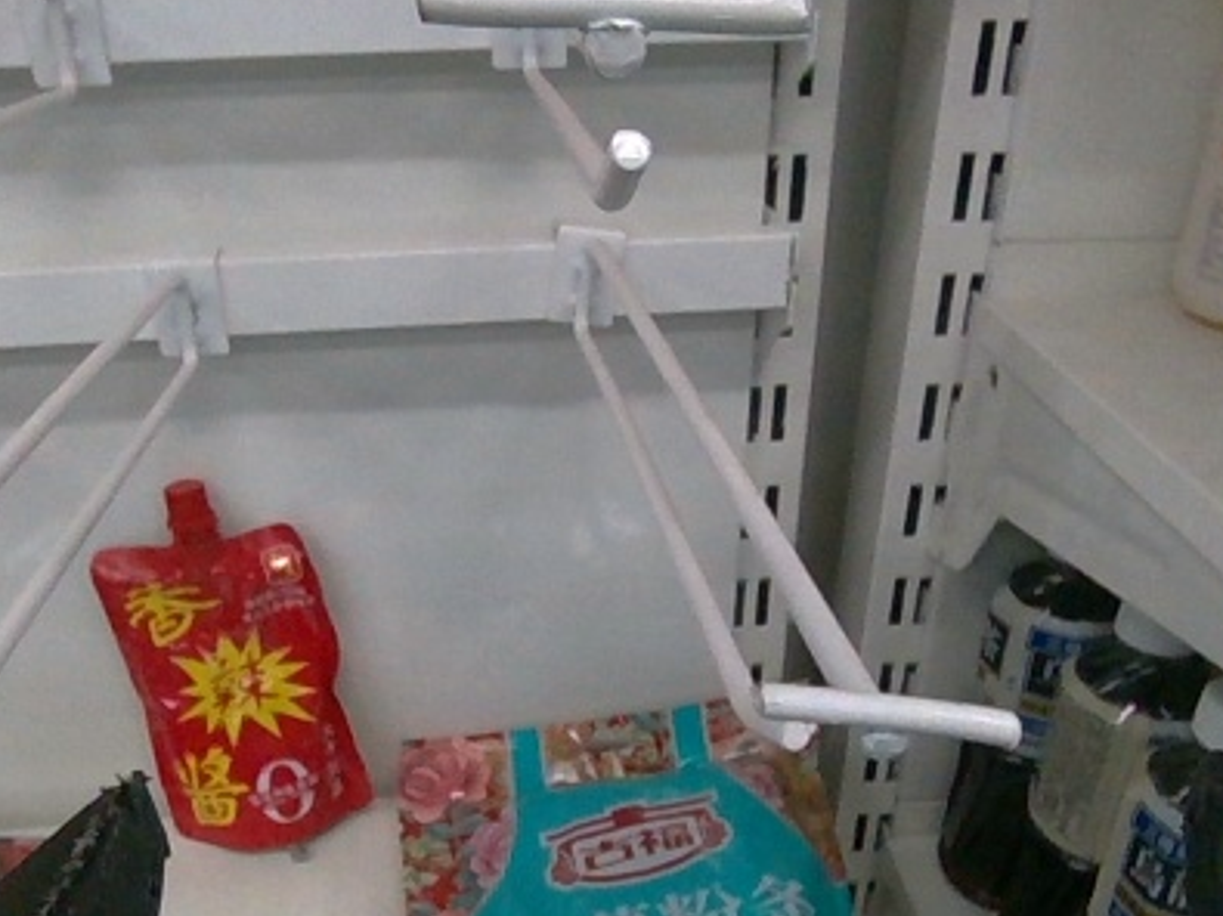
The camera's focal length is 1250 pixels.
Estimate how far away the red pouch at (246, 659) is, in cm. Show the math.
True span ≈ 8.6 cm
Endpoints: (141, 695), (332, 631)
Span in pixels = √((332 − 141)² + (695 − 631)²) = 201 px
Depth = focal length × true span ÷ span in pixels = 1250 × 8.6 ÷ 201 = 53.5 cm
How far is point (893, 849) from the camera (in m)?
0.632
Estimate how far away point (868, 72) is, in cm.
49.5
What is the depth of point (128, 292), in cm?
43.2
